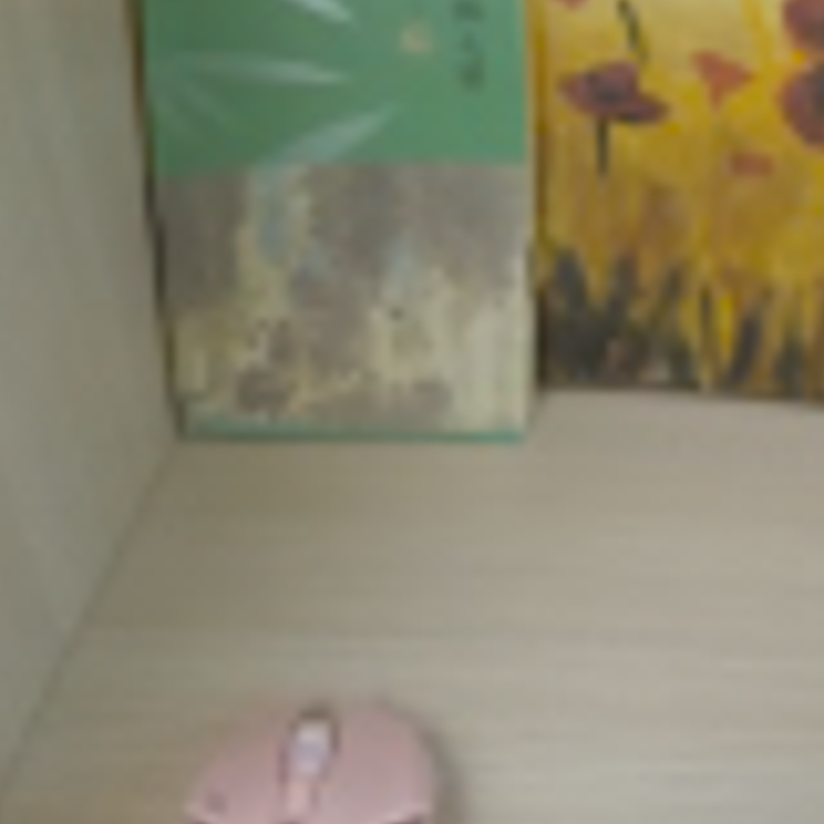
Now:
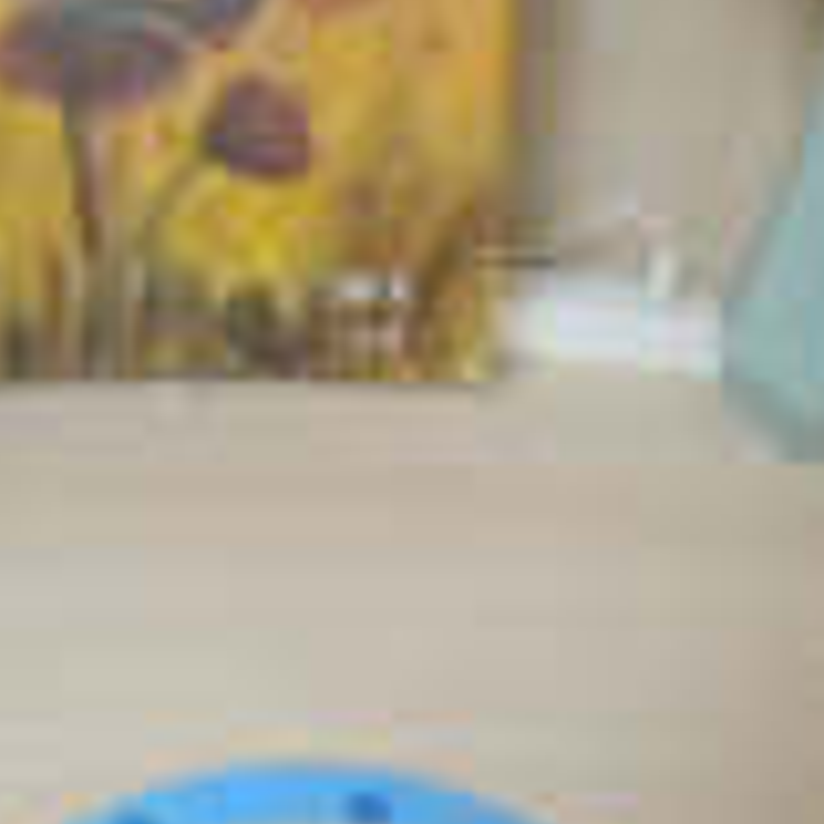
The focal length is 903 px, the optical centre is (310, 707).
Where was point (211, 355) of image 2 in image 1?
out of view
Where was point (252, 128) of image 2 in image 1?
out of view
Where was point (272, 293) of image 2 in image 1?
out of view
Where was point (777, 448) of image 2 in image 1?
out of view
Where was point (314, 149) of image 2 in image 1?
out of view
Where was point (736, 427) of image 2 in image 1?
out of view
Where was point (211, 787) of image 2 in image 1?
out of view
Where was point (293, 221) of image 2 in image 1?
out of view
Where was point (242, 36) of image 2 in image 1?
out of view
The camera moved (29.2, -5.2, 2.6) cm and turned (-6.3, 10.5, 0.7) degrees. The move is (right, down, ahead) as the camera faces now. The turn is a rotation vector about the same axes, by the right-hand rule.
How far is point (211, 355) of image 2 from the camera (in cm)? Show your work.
Match in image 1: out of view, so can't triangulate
Estimated depth ~ 36.6 cm
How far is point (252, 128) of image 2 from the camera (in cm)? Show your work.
Match in image 1: out of view, so can't triangulate
Estimated depth ~ 29.8 cm
